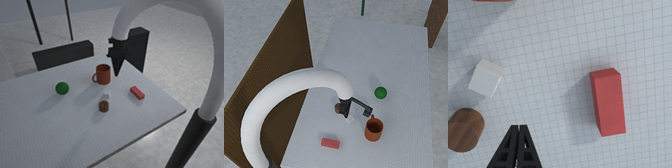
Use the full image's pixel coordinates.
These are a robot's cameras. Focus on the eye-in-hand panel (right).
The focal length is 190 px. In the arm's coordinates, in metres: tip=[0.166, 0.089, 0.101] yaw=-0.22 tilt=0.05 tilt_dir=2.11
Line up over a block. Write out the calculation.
Block: pixel (485, 78)
Going straight down, the gripper lands at: (527, 72)
Gap right in the image: about -0.046 m
Gap up in the image: about 0.004 m
Image right, in the arm's axes = (cos(yaw), sin(yaw)) = (cos(-0.22), sin(-0.22)) = (0.976, -0.218)
Image up, in the arm's axes = (-sin(yaw), cos(yaw)) = (0.218, 0.976)
Move = gap right * image right + gap up * image up = -0.046 * (0.976, -0.218) + 0.004 * (0.218, 0.976) = (-0.044, 0.014) m
New position = tip + move = (0.166, 0.089) + (-0.044, 0.014) = (0.122, 0.103) m
Distance to move = sqrt((-0.044)^2 + 0.014^2) = 0.046 m
Lined up to begin with (within 0.02 m)? 0.046 >= 0.02, so no
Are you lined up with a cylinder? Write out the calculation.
Cylinder: pixel (463, 130)
Going straight down, the gripper lands at: (527, 72)
Gap right in the image: about -0.079 m
Gap up in the image: about -0.065 m
Image right, in the arm's axes = (cos(yaw), sin(yaw)) = (cos(-0.22), sin(-0.22)) = (0.976, -0.218)
Image up, in the arm's axes = (-sin(yaw), cos(yaw)) = (0.218, 0.976)
Move = gap right * image right + gap up * image up = -0.079 * (0.976, -0.218) + (-0.065) * (0.218, 0.976) = (-0.091, -0.046) m
New position = tip + move = (0.166, 0.089) + (-0.091, -0.046) = (0.075, 0.043) m
Distance to move = sqrt((-0.091)^2 + (-0.046)^2) = 0.102 m
Lined up (within 0.02 m)? 0.102 >= 0.02, so no
